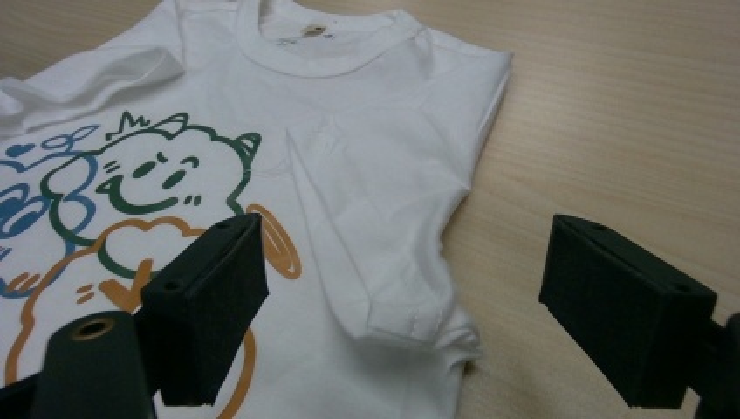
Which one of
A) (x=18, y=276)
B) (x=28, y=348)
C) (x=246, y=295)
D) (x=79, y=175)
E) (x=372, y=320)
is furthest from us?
(x=79, y=175)

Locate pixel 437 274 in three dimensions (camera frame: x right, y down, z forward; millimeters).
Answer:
(22, 21, 123)

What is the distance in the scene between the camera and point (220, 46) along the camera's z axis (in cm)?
26.8

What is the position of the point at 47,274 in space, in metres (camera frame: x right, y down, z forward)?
(-0.136, 0.028, 0.159)

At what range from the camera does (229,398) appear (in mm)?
121

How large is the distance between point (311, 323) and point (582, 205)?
0.12m

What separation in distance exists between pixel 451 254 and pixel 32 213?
0.20 meters

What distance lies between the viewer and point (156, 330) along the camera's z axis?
6.3 cm

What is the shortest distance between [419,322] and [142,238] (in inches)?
5.10

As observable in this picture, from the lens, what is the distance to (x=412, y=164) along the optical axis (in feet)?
0.56

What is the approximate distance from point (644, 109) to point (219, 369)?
219 millimetres

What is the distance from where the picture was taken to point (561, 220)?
89 millimetres

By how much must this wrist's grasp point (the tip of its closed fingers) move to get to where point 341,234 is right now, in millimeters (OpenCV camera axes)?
(-20, 4, 41)

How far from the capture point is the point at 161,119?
8.64 inches

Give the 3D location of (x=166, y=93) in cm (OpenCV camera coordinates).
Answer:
(-12.7, -7.3, 23.7)

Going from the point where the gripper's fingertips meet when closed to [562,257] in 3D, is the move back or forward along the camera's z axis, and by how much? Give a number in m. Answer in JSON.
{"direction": "back", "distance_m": 0.025}

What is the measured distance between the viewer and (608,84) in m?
0.20

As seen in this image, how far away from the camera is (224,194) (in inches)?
6.98

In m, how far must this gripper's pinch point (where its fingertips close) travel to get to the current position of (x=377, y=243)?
0.04

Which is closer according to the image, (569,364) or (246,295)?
(246,295)

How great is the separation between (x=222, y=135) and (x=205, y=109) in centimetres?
3.1

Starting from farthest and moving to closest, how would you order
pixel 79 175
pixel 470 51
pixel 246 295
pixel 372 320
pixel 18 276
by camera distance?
pixel 470 51 > pixel 79 175 > pixel 18 276 > pixel 372 320 > pixel 246 295

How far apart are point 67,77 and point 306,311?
0.761 ft

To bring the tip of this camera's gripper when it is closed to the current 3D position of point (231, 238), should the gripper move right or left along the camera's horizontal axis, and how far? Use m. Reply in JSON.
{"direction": "left", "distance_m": 0.039}

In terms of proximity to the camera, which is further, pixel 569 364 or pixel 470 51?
pixel 470 51

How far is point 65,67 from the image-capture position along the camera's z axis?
0.25m

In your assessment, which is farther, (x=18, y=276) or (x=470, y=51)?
(x=470, y=51)
